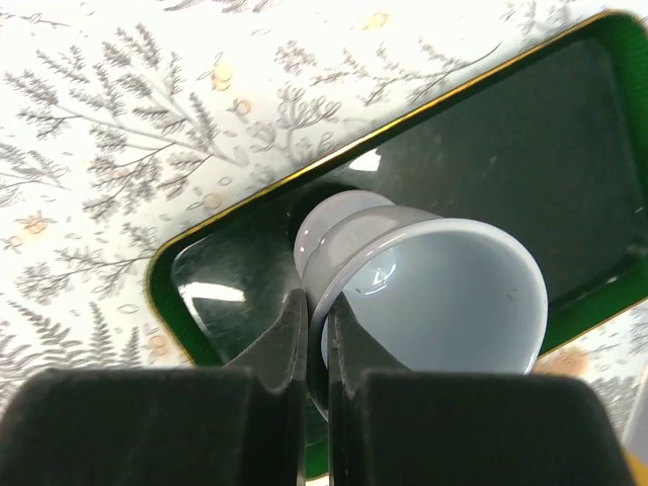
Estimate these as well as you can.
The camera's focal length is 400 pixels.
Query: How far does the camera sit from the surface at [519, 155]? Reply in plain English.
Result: The surface at [519, 155] has a depth from the camera of 24.6cm.
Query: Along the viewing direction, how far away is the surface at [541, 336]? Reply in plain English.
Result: In this image, the depth of the surface at [541, 336] is roughly 14.2cm.
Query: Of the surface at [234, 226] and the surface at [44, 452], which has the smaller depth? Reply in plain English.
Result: Of the surface at [234, 226] and the surface at [44, 452], the lower depth value goes to the surface at [44, 452].
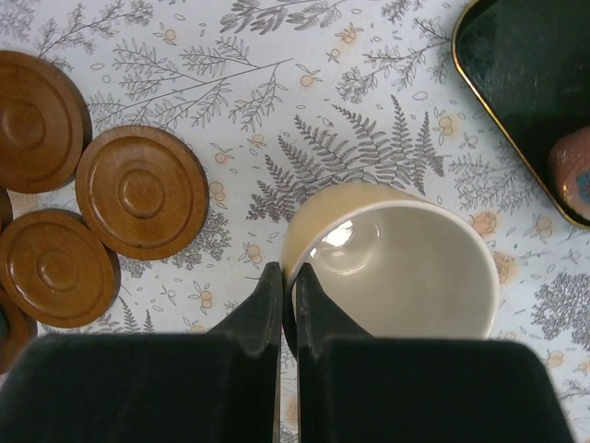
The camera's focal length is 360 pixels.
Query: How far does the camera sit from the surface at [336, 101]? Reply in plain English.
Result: The surface at [336, 101] has a depth from the camera of 26.7cm.
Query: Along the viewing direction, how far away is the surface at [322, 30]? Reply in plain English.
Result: In this image, the depth of the surface at [322, 30] is roughly 25.6cm.
